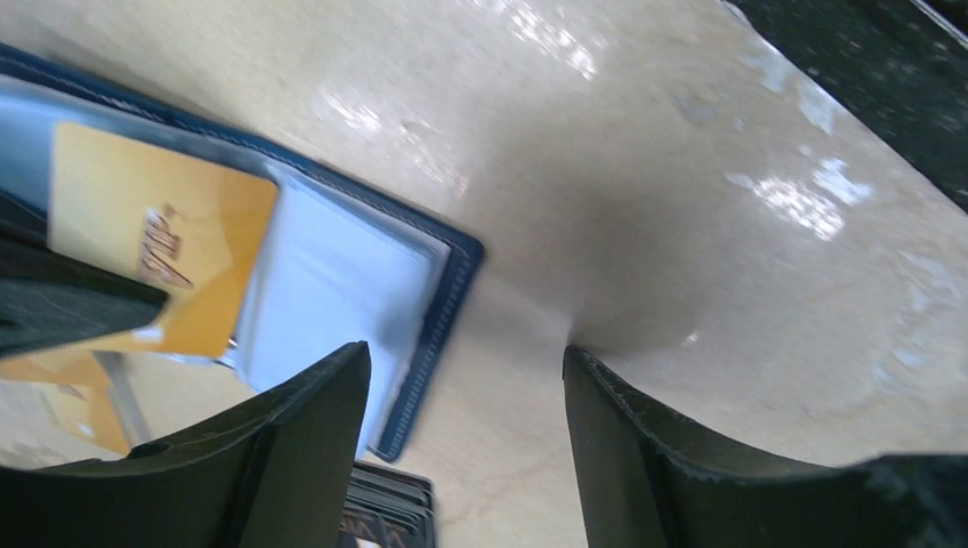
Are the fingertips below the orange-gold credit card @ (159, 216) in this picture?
yes
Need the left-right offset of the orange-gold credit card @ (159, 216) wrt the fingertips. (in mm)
90 mm to the left
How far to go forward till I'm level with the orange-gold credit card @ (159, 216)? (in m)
0.029 m
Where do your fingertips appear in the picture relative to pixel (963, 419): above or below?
above
